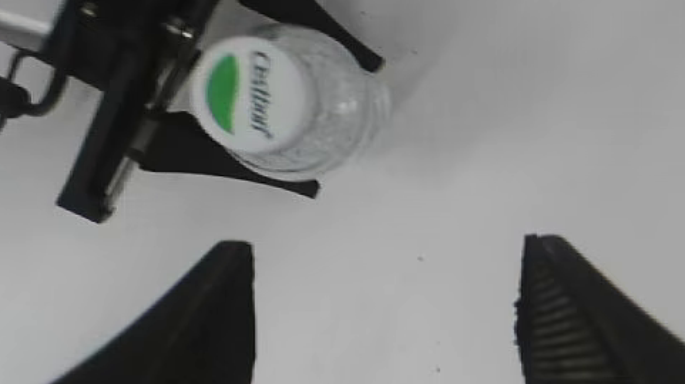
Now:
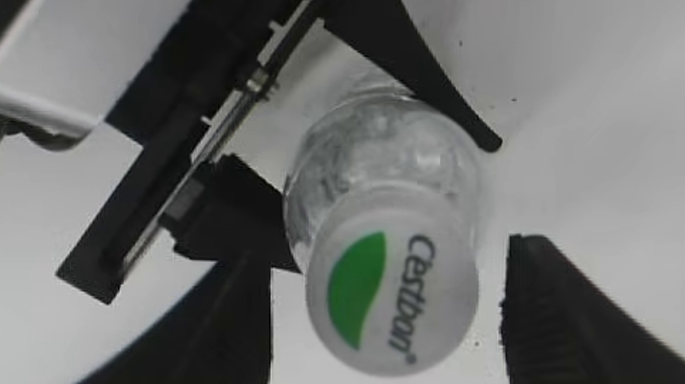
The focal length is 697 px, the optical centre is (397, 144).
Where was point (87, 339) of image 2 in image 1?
[98, 303]
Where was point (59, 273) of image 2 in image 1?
[58, 203]
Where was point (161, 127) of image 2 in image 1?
[113, 72]
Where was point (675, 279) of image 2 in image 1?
[571, 170]
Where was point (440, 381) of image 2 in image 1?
[394, 290]
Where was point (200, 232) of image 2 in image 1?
[153, 149]
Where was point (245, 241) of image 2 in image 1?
[190, 153]
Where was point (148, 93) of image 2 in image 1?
[98, 45]
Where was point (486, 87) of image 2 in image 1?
[387, 40]
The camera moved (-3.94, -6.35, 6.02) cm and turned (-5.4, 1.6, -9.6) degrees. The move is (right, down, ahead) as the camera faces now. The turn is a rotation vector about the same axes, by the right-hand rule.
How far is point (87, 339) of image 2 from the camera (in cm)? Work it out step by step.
In image 1: (98, 303)
Lens distortion: small
With the camera's turn undone = (98, 303) rotated by (5.4, -1.6, 9.6) degrees = (62, 184)
Shift in y = 184 - 339 = -155 px
Pixels from centre = 184 - 144 = 40 px
Depth = (focal length · move down - pixels from centre · move ahead) / shift = (697 · (-6.35) - 40 · 6.02) / (-155) = (-4425.95 - 240.8) / (-155) = -4666.75 / (-155) = 30.1 cm
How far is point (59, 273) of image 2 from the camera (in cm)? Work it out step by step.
In image 1: (58, 203)
Lens distortion: small
With the camera's turn undone = (58, 203) rotated by (5.4, -1.6, 9.6) degrees = (34, 78)
Shift in y = 78 - 273 = -195 px
Pixels from centre = 78 - 144 = -66 px
Depth = (focal length · move down - pixels from centre · move ahead) / shift = (697 · (-6.35) - (-66) · 6.02) / (-195) = (-4425.95 - (-397.32)) / (-195) = -4028.63 / (-195) = 20.7 cm
